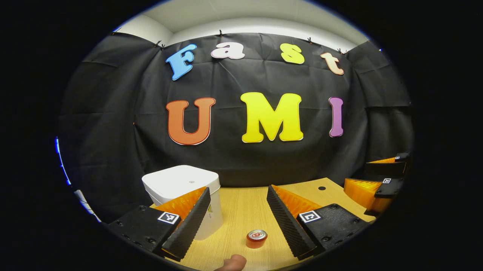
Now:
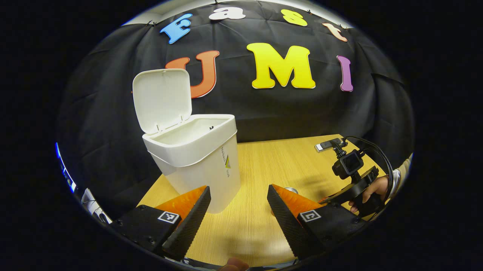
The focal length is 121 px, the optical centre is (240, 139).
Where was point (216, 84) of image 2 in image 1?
[210, 134]
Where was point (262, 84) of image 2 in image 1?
[251, 138]
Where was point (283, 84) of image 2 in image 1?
[272, 138]
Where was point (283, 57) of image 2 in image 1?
[273, 108]
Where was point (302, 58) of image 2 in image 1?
[292, 108]
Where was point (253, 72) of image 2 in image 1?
[244, 125]
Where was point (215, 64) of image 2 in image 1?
[210, 113]
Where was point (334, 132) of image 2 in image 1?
[322, 176]
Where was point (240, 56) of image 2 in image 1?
[234, 107]
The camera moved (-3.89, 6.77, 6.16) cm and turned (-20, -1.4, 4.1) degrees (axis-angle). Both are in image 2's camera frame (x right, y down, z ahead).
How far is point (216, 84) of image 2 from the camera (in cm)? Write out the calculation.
Match in image 1: (210, 134)
Lens distortion: too large to triangulate
Estimated depth ≈ 51.9 cm
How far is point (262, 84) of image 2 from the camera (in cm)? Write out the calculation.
Match in image 1: (251, 138)
Lens distortion: too large to triangulate
Estimated depth ≈ 51.0 cm
